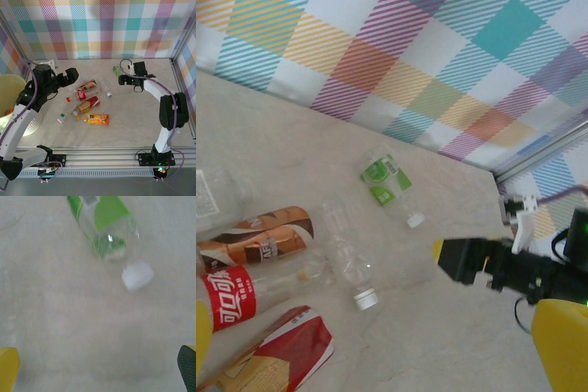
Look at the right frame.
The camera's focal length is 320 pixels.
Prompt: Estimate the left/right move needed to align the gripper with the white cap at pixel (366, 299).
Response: left: 0.002 m

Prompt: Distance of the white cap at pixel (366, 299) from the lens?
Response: 0.443 m

